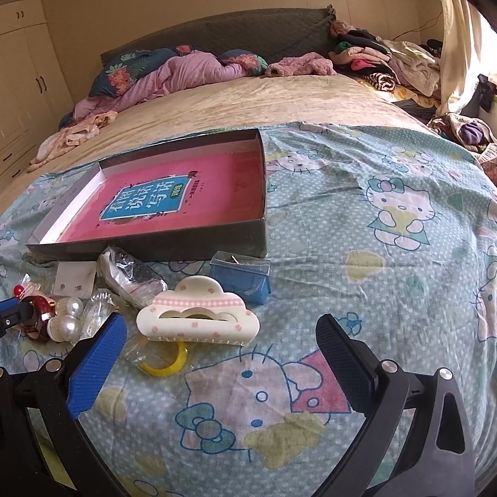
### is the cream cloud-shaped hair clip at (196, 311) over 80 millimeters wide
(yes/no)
no

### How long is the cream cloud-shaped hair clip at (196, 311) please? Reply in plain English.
Measured end to end, the cream cloud-shaped hair clip at (196, 311) is approximately 66 millimeters.

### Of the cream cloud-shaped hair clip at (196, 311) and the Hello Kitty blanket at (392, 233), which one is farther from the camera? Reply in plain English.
Out of the Hello Kitty blanket at (392, 233) and the cream cloud-shaped hair clip at (196, 311), the one further from the camera is the Hello Kitty blanket.

